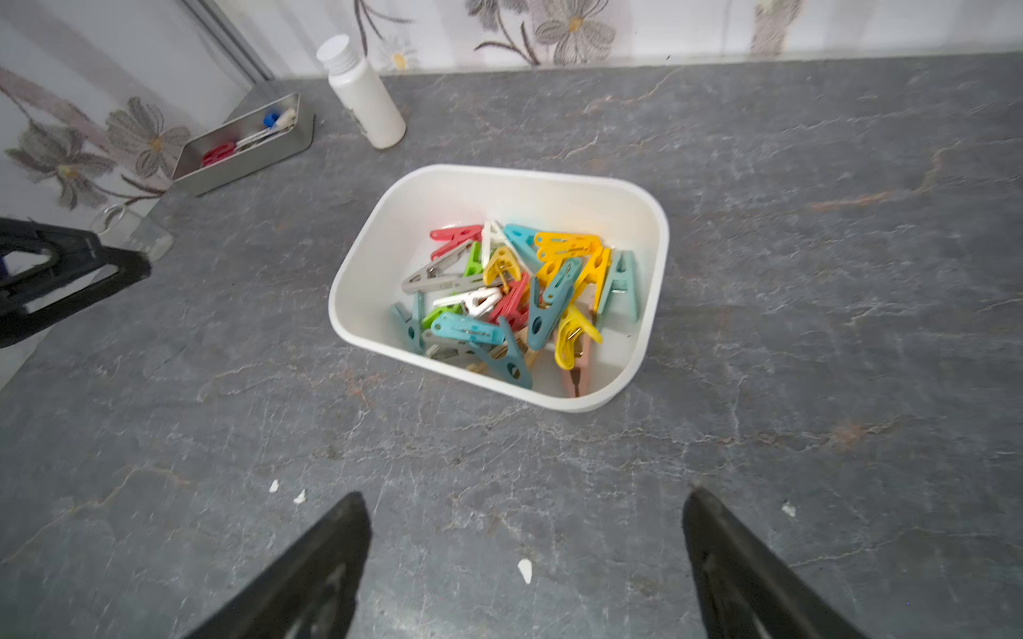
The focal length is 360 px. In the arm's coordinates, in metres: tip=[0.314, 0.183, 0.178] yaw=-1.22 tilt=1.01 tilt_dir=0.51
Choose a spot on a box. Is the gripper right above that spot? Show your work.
Box: pixel (398, 222)
Spot straight below the gripper: (585, 528)
Error right in the image ≈ -0.144 m
Error up in the image ≈ 0.228 m
Image right, in the arm's axes = (cos(yaw), sin(yaw)) = (cos(-1.22), sin(-1.22)) = (0.344, -0.939)
Image up, in the arm's axes = (-sin(yaw), cos(yaw)) = (0.939, 0.344)
Move = error right · image right + error up · image up = -0.144 · (0.344, -0.939) + 0.228 · (0.939, 0.344) = (0.165, 0.214) m
Goal = tip + move = (0.314, 0.183) + (0.165, 0.214) = (0.479, 0.397) m
Distance to move = √(0.165² + 0.214²) = 0.270 m
Lined up (within 0.02 m)? 0.270 ≥ 0.02, so no
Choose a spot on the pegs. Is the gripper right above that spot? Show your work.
Pegs: pixel (492, 296)
Spot straight below the gripper: (585, 528)
Error right in the image ≈ -0.058 m
Error up in the image ≈ 0.154 m
Image right, in the arm's axes = (cos(yaw), sin(yaw)) = (cos(-1.22), sin(-1.22)) = (0.344, -0.939)
Image up, in the arm's axes = (-sin(yaw), cos(yaw)) = (0.939, 0.344)
Move = error right · image right + error up · image up = -0.058 · (0.344, -0.939) + 0.154 · (0.939, 0.344) = (0.125, 0.107) m
Goal = tip + move = (0.314, 0.183) + (0.125, 0.107) = (0.439, 0.290) m
Distance to move = √(0.125² + 0.107²) = 0.165 m
Lined up (within 0.02 m)? 0.165 ≥ 0.02, so no
